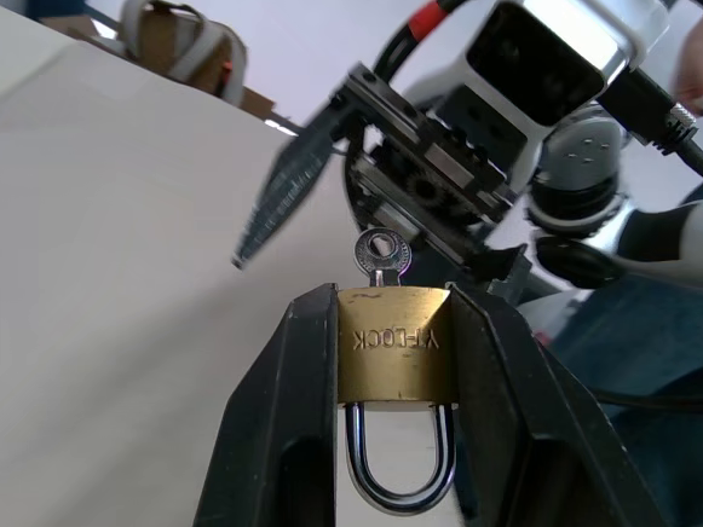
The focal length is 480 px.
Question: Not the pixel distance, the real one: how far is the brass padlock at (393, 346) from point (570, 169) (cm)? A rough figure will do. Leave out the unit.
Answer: 24

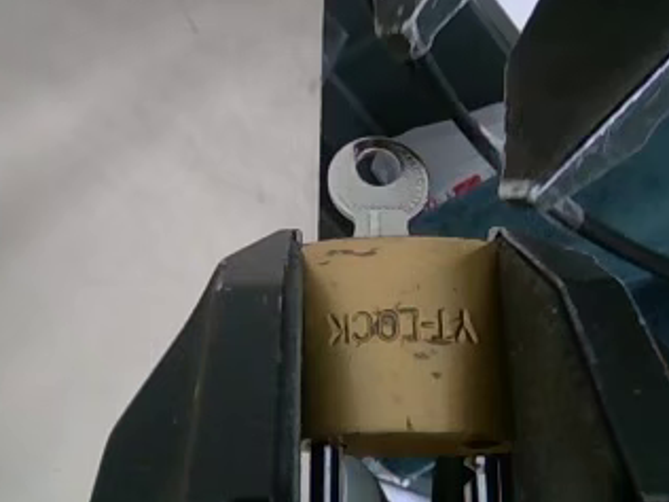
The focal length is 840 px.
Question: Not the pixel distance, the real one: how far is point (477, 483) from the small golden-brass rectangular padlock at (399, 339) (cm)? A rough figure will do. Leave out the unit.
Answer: 2

